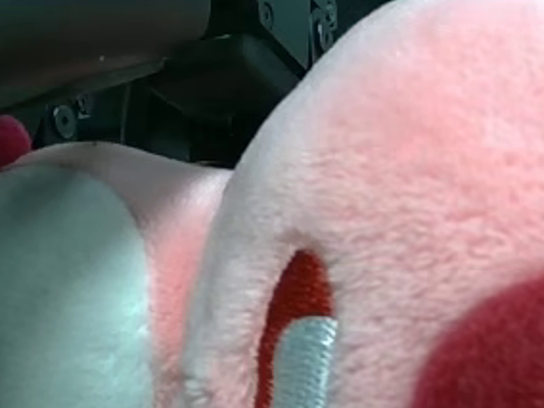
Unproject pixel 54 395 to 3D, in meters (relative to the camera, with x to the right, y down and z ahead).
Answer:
(-0.026, 0.023, 0.087)

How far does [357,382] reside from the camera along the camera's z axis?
7.0 centimetres

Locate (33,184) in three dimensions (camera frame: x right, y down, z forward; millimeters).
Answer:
(-31, -2, 97)

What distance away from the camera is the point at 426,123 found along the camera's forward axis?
0.07 m

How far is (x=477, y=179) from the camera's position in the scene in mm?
70

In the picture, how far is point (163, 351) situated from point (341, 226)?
2.7 centimetres

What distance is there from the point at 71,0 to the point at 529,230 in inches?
1.87

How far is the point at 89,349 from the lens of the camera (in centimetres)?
8.7

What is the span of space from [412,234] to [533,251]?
1.0 centimetres

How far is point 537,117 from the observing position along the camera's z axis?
70mm

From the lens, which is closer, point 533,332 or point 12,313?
point 533,332

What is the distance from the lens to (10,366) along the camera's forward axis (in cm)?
8.7

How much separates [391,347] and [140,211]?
0.04 m

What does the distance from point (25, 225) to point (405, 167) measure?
0.159 ft

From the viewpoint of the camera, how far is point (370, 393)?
0.07 metres

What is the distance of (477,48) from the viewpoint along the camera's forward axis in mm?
74

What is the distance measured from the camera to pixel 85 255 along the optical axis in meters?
0.09

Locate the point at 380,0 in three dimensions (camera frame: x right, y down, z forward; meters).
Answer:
(0.099, -0.187, 0.717)
